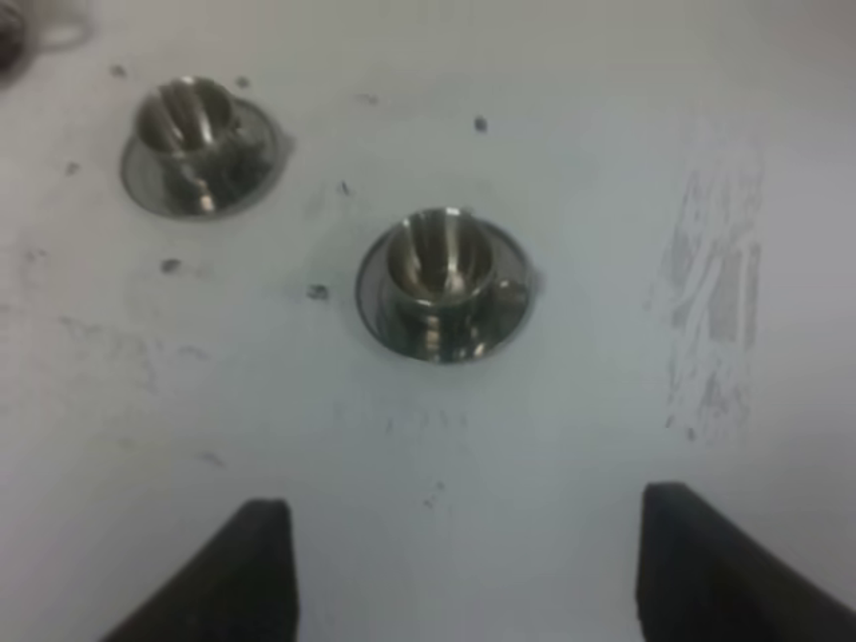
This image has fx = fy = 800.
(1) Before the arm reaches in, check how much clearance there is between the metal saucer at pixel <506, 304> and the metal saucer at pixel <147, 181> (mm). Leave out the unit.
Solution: 83
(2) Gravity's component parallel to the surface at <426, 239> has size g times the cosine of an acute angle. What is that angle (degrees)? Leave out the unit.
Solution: 32
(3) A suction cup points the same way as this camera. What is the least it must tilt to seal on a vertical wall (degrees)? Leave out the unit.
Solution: 60
